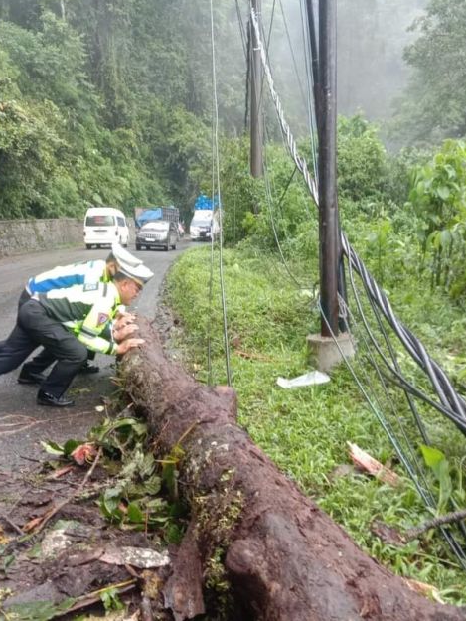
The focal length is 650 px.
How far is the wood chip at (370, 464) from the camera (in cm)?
349.5
